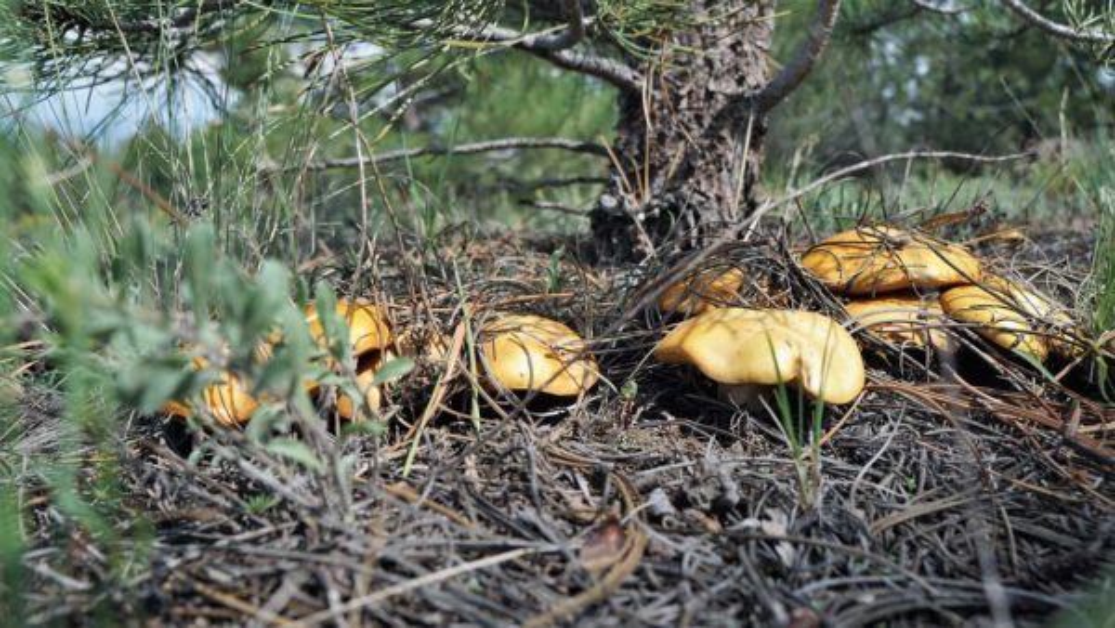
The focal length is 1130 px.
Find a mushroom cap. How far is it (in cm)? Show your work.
Location: (770, 350)
Endpoints: (666, 337), (863, 365)
Span in pixels = √((863 − 666)² + (365 − 337)²) = 199 px
Physical span ≈ 8.1 cm
Depth = focal length × physical span ÷ span in pixels = 1130 × 8.1 ÷ 199 = 46.0 cm
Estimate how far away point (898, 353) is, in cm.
52.9
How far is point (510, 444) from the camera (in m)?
0.467
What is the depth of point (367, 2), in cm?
51.6
